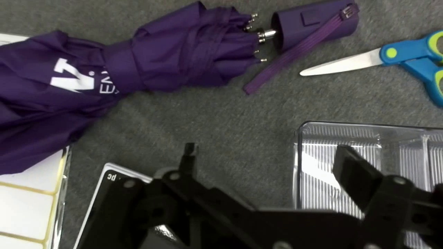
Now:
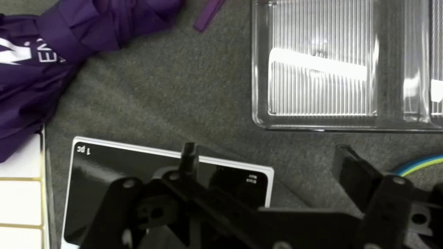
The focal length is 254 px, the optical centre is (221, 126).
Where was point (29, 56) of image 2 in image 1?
[92, 87]
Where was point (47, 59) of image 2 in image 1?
[106, 91]
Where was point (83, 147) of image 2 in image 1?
[114, 175]
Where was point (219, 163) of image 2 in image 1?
hidden
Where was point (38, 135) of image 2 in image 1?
[61, 150]
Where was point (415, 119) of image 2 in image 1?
hidden
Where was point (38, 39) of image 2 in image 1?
[104, 71]
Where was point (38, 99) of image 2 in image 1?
[84, 124]
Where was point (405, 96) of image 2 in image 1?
hidden
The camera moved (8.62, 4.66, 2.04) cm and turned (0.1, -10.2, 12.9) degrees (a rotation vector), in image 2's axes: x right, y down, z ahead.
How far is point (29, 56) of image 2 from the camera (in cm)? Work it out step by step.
In image 1: (92, 87)
Lens distortion: small
Corrected for the turn = (92, 87) rotated by (-0.1, 10.2, -12.9) degrees = (140, 113)
Shift in x = 140 - 29 = 111 px
Pixels from centre = 140 - 221 = -81 px
Depth = (focal length * move right - pixels from centre * move ahead) / shift = (254 * 8.62 - (-81) * 2.04) / 111 = (2189.48 - (-165.24)) / 111 = 2354.72 / 111 = 21.2 cm
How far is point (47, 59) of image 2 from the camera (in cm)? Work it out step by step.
In image 1: (106, 91)
Lens distortion: small
Corrected for the turn = (106, 91) rotated by (-0.1, 10.2, -12.9) degrees = (152, 114)
Shift in x = 152 - 47 = 105 px
Pixels from centre = 152 - 221 = -69 px
Depth = (focal length * move right - pixels from centre * move ahead) / shift = (254 * 8.62 - (-69) * 2.04) / 105 = (2189.48 - (-140.76)) / 105 = 2330.24 / 105 = 22.2 cm
